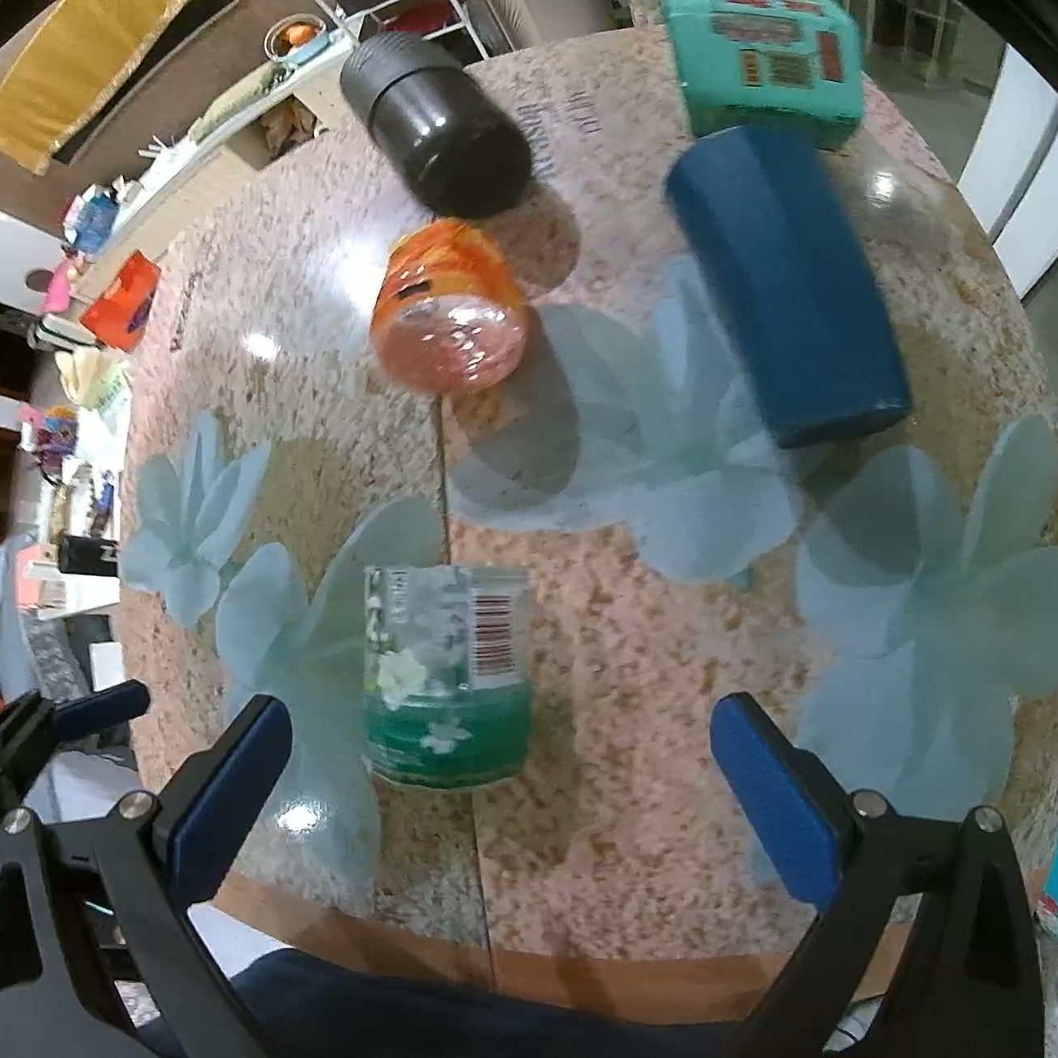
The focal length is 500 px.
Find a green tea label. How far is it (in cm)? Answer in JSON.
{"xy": [447, 675], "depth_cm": 15.2}
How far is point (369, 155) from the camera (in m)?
0.270
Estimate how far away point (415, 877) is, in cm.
21.7
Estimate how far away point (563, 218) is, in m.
0.214
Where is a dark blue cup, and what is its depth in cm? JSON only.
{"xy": [784, 276], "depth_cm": 12.5}
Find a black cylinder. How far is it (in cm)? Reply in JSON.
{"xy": [438, 135], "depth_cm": 17.4}
